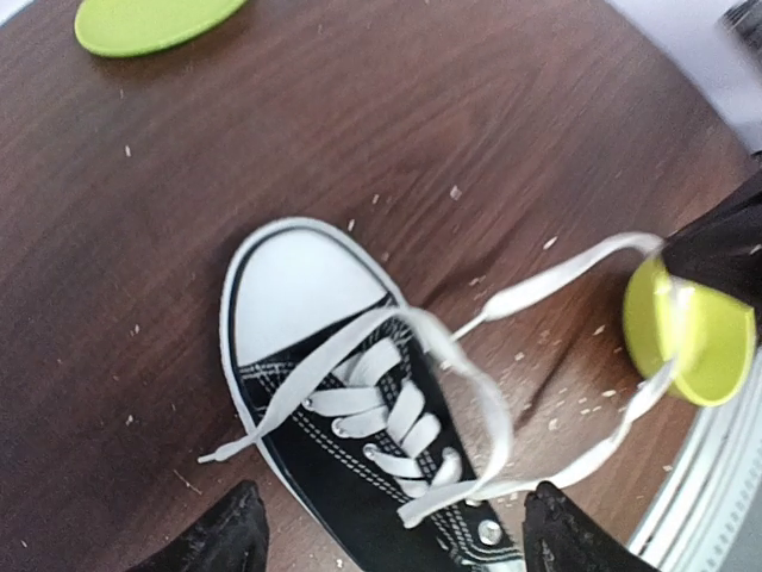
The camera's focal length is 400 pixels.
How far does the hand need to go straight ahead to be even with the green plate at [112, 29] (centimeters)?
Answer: I'd say 20.9 centimeters.
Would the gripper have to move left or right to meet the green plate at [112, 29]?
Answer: Easy: left.
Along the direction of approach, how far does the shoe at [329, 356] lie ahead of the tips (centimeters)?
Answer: Looks like 6.9 centimeters.
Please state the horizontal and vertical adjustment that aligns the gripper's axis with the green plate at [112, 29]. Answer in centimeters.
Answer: Go 21.7 centimeters left and 18.9 centimeters up.
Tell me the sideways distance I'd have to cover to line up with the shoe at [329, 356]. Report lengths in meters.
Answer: 0.026 meters left or so.
